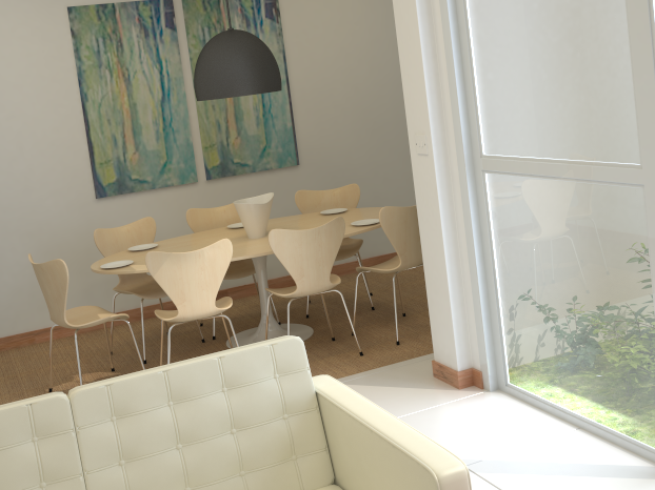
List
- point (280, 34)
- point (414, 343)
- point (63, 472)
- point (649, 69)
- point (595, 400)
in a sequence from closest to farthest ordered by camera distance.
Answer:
point (63, 472)
point (649, 69)
point (595, 400)
point (414, 343)
point (280, 34)

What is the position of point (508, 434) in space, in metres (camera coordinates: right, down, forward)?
(0.85, 0.89, 4.49)

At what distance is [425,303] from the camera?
23.0 ft

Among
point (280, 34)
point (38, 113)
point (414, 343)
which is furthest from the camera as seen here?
point (280, 34)

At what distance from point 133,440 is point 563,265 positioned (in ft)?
7.34

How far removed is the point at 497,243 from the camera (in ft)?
15.8

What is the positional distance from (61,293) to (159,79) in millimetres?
2395

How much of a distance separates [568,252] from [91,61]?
4.37m

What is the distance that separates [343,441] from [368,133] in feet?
17.7

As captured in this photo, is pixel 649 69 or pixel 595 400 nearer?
pixel 649 69

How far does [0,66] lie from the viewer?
22.7ft

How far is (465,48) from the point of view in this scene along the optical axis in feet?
15.4

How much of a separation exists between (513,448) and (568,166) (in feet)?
4.29

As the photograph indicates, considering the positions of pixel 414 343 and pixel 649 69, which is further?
pixel 414 343

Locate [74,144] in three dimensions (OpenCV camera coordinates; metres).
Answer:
(-1.97, -0.78, 7.22)

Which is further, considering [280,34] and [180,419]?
[280,34]

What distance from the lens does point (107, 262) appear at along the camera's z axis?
245 inches

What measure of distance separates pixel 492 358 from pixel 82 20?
4168 millimetres

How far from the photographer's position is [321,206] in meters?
7.31

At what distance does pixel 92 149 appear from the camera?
7257mm

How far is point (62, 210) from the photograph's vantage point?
7.25 meters

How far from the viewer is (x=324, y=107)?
26.3 ft

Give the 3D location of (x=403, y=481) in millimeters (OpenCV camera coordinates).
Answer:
(213, 655, 2675)
